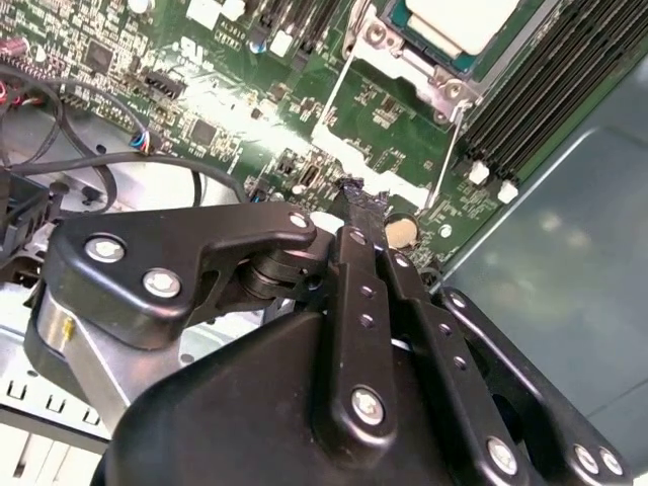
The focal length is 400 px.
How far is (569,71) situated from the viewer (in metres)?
0.19

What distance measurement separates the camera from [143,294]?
0.216 ft

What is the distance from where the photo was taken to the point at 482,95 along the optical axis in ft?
0.64

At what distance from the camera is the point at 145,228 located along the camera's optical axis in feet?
0.26

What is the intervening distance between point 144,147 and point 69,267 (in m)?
0.15

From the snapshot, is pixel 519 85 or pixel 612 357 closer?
pixel 612 357

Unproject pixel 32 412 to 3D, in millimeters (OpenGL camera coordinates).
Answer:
(-148, -88, -204)

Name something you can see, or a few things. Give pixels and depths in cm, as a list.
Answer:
- cover (420,63): 18.6 cm
- chip (456,18): 17.4 cm

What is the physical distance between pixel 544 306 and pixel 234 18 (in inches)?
7.12

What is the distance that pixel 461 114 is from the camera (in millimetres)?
189

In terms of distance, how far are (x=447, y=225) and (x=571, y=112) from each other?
84 mm

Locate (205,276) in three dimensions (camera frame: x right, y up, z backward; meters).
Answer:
(-0.028, -0.009, -0.095)

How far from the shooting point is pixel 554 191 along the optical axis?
7.96 inches

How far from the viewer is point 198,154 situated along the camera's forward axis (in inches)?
8.58

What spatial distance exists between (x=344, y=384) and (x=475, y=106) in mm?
180

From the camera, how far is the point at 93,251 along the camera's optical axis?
0.07 meters

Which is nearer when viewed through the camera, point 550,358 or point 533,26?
point 550,358

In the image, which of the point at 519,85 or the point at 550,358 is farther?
the point at 519,85
